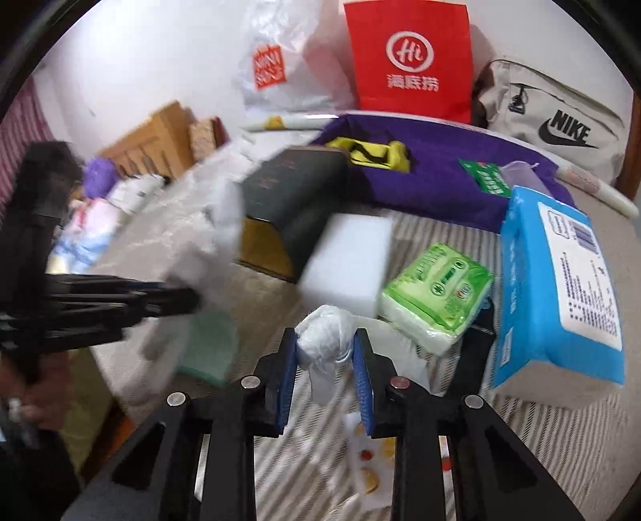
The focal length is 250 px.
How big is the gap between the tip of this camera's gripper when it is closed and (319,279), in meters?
0.04

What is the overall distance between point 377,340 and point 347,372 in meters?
0.03

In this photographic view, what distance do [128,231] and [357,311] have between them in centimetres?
41.1

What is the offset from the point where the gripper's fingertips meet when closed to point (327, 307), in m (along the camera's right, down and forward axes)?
(0.000, -0.018, 0.002)

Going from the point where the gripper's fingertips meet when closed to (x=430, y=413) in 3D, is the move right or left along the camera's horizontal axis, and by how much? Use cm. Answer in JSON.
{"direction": "right", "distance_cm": 3.0}

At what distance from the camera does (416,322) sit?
0.13m

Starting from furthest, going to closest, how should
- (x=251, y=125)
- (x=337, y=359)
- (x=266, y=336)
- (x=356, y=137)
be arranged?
(x=251, y=125) → (x=356, y=137) → (x=266, y=336) → (x=337, y=359)

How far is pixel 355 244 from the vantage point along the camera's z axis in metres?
0.17

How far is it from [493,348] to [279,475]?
158 millimetres

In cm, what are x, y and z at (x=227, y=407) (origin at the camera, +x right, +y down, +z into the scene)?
(-3.0, 4.1, 6.2)

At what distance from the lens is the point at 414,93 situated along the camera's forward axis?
0.35 m

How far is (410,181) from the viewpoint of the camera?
20.8 cm

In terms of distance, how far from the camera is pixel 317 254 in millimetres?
172

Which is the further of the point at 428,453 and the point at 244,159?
the point at 244,159

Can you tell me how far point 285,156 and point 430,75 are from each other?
34.7 cm

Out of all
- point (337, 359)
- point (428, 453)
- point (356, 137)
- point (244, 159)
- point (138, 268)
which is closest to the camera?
point (428, 453)

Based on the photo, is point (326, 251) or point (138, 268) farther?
point (138, 268)

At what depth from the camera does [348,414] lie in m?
0.13

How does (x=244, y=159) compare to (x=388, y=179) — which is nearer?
(x=388, y=179)

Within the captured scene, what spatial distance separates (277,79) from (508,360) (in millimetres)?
547

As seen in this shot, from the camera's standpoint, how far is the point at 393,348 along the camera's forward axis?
0.13 meters

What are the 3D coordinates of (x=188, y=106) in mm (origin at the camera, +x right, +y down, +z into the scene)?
(-539, -650, 689)

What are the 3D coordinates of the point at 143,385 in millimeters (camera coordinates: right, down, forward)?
(-155, 96, 150)

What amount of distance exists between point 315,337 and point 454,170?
0.904 ft

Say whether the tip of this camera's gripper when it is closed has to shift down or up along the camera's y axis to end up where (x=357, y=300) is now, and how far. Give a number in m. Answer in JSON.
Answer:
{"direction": "up", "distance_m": 0.020}

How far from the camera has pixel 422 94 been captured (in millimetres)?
346

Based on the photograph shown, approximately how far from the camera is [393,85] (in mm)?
358
